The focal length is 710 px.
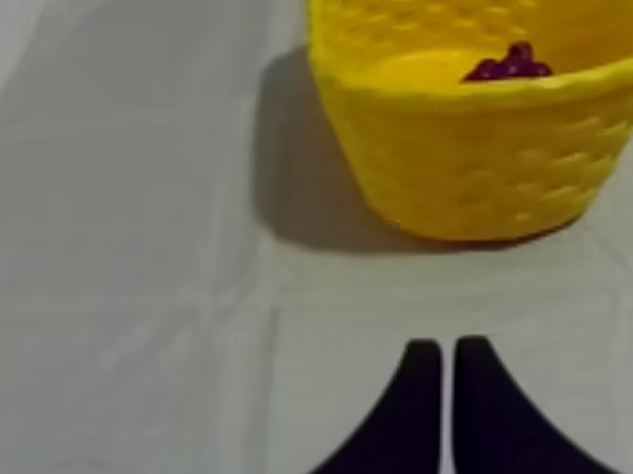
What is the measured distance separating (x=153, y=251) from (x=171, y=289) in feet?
0.118

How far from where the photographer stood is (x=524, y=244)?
0.383 meters

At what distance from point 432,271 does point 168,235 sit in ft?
0.524

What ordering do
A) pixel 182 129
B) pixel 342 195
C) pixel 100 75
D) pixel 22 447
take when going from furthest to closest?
pixel 100 75 > pixel 182 129 > pixel 342 195 > pixel 22 447

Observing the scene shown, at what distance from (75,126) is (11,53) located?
0.509 ft

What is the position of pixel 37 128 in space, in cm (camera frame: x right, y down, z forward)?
(-22.6, -8.5, 52.9)

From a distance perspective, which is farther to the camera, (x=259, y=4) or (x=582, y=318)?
(x=259, y=4)

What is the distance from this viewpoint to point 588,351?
12.85 inches

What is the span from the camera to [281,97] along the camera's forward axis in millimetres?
514

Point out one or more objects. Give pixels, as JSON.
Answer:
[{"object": "grapes", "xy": [506, 60]}]

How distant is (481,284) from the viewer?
366 millimetres

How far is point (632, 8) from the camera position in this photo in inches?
14.34

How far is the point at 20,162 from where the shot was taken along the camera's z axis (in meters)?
0.499

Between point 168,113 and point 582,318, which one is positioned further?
point 168,113

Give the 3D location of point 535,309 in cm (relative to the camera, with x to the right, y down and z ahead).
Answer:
(11.2, 3.8, 35.0)

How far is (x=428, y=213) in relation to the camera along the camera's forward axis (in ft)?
1.200

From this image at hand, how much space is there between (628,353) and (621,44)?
0.612 ft

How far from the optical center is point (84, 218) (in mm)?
442
